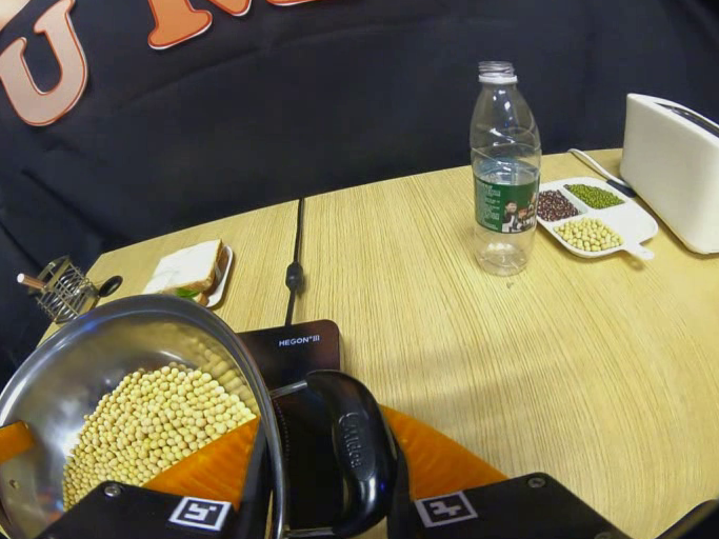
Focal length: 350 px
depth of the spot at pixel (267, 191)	58.5 centimeters.
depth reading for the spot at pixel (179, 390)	20.5 centimeters.
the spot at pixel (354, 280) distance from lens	37.2 centimeters.
